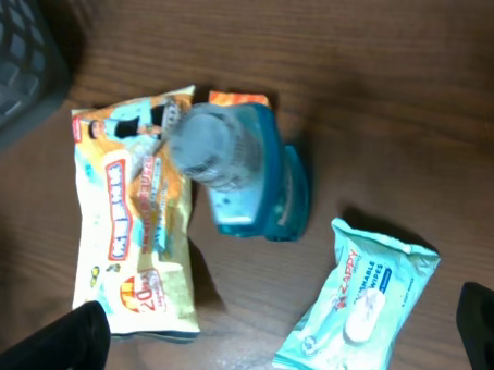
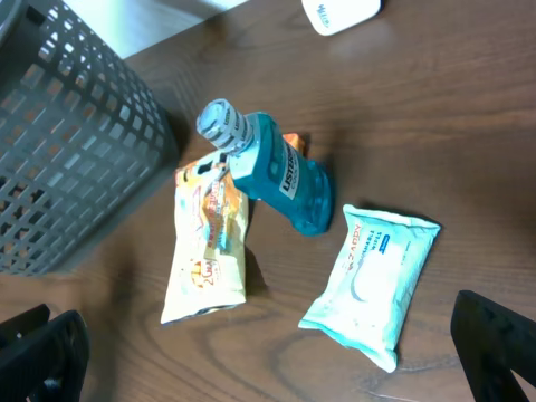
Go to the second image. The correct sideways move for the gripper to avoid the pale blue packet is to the left.
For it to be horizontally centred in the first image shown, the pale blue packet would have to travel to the left.
